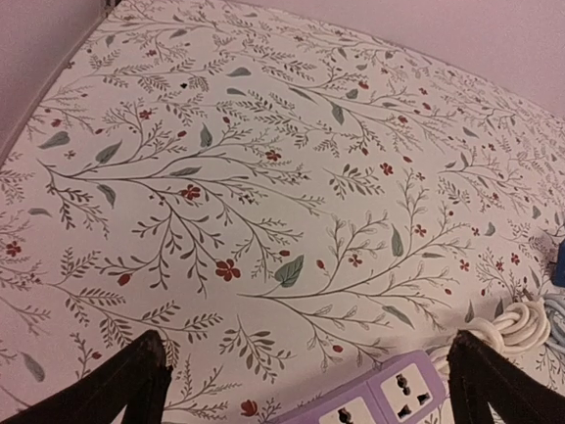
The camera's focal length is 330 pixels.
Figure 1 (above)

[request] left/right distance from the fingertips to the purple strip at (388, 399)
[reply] right by 5.5 cm
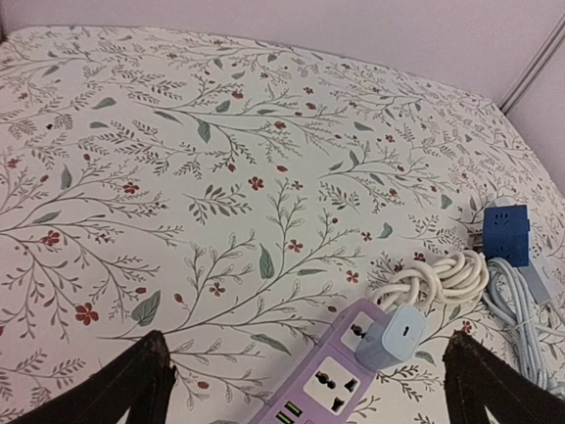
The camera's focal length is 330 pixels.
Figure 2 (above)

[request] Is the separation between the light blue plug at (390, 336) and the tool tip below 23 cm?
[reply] yes
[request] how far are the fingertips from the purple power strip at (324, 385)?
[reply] 14.6 cm
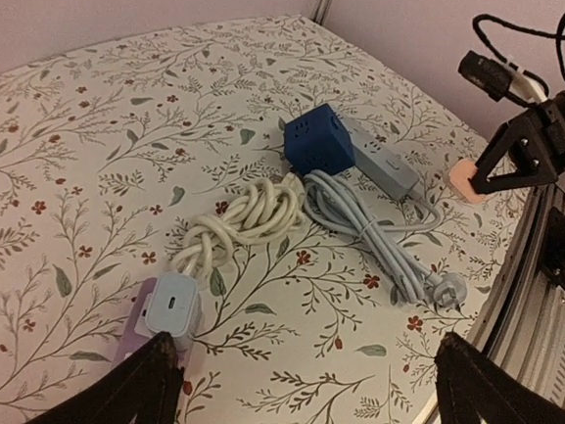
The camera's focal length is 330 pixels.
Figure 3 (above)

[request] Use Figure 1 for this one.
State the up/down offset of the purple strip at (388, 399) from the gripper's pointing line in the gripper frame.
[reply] down by 12.6 cm
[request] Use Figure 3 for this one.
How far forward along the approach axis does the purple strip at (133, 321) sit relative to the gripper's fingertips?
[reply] 8.2 cm
